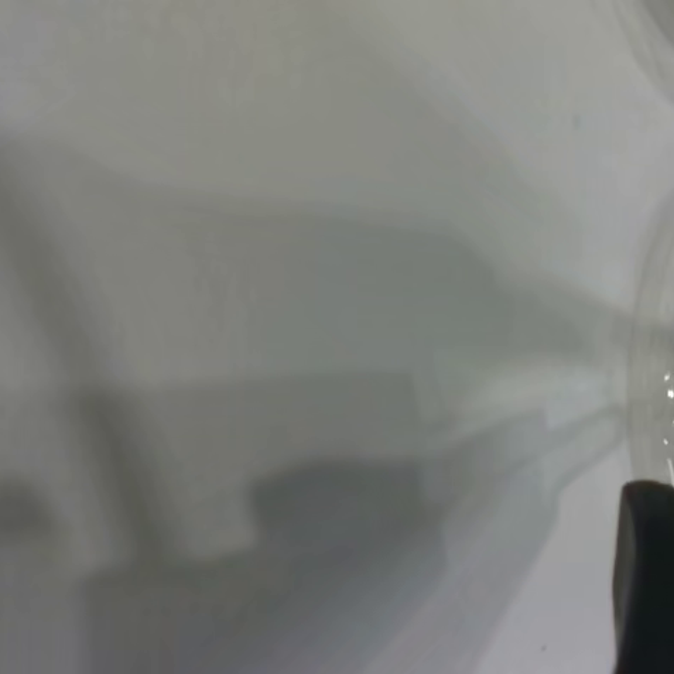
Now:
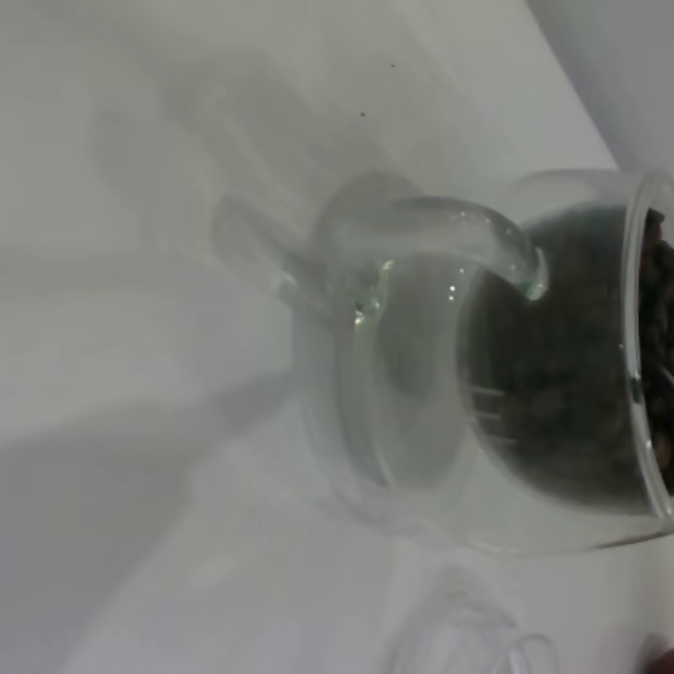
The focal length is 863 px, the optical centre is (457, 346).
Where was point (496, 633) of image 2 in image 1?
out of view
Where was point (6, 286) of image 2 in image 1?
out of view
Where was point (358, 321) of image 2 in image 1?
out of view
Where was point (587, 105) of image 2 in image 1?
out of view
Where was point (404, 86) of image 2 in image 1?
out of view
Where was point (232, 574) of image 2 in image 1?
[505, 44]
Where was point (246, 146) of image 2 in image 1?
out of view
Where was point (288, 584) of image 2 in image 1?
[560, 92]
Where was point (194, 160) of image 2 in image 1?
out of view
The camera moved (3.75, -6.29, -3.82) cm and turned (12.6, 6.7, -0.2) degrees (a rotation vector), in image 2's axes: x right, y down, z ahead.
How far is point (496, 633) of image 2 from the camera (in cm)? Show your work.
Match in image 1: out of view, so can't triangulate
Depth by eye ~ 27.8 cm
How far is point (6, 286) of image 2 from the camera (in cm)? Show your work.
Match in image 1: out of view, so can't triangulate
Depth by eye ~ 13.9 cm
